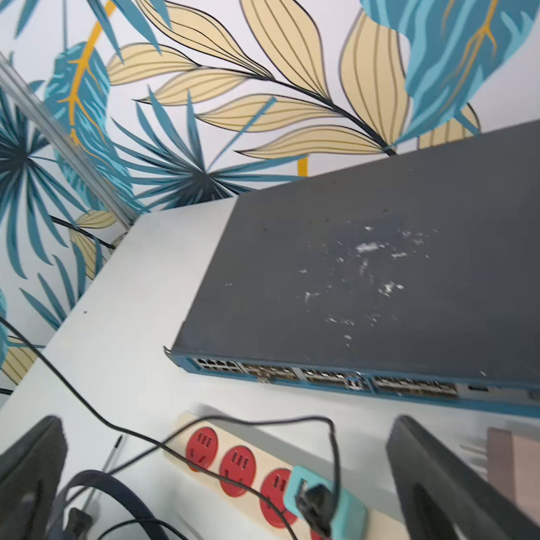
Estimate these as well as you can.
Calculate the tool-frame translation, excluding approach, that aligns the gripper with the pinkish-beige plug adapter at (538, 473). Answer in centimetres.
The alignment correction needed for the pinkish-beige plug adapter at (538, 473) in the gripper's frame is 19.2 centimetres to the right and 12.2 centimetres down.

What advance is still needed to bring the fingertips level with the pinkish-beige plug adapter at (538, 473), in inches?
The pinkish-beige plug adapter at (538, 473) is 2.5 inches ahead.

